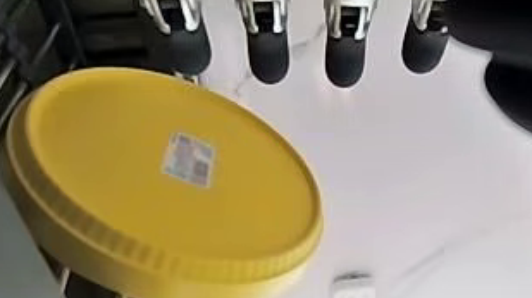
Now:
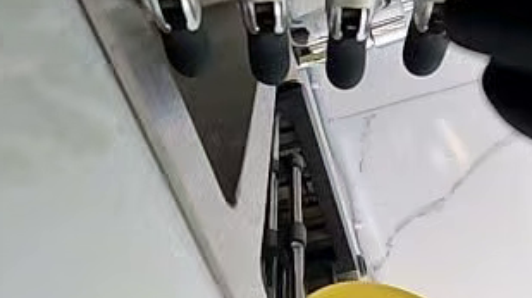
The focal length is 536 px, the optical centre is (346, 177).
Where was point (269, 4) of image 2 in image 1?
on the gripper
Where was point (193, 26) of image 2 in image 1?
on the gripper
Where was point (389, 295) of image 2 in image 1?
[202, 99]
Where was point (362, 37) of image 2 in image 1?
on the gripper
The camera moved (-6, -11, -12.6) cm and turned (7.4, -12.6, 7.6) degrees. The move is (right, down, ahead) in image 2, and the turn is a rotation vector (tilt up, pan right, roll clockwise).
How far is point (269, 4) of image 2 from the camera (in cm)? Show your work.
In image 1: it moves with the camera, so can't triangulate
Estimated depth: about 13.7 cm
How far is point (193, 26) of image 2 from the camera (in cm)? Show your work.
In image 1: it moves with the camera, so can't triangulate
Estimated depth: about 13.3 cm
